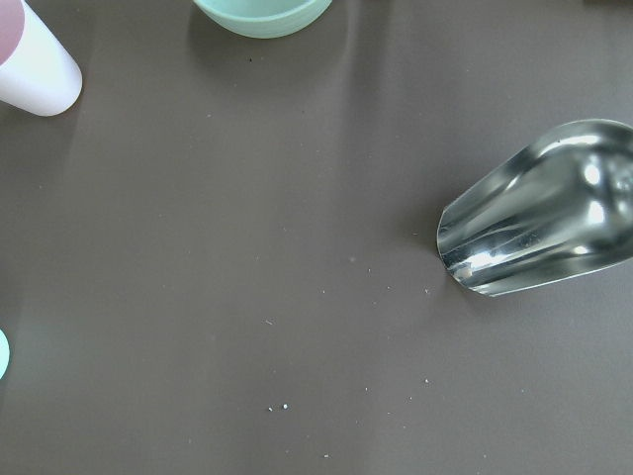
Less than 0.23 m from the camera: is that where the surface at (74, 23) is? No.
The metal scoop near (545, 233) — depth? Answer in meters. 0.301
What depth does the camera see the surface at (35, 441) at? Answer in meters. 0.345
